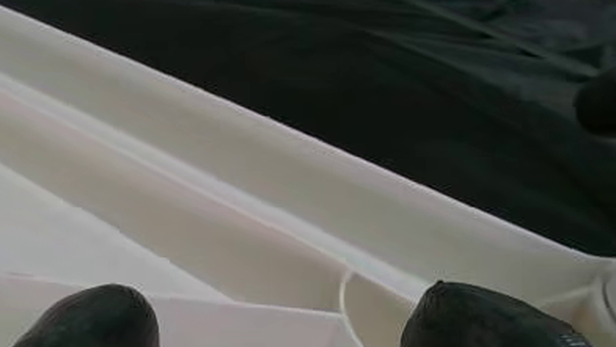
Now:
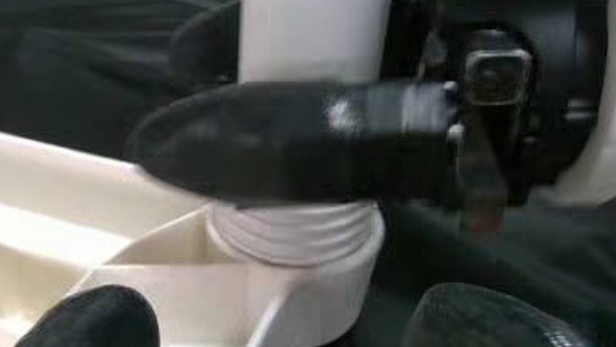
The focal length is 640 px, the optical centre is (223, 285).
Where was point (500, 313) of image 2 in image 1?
on the gripper
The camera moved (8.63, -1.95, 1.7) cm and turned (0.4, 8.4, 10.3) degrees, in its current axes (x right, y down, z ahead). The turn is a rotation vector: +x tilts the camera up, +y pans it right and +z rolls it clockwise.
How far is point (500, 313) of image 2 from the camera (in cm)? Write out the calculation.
Same point in image 1: it moves with the camera, so can't triangulate
Estimated depth ≈ 8.1 cm
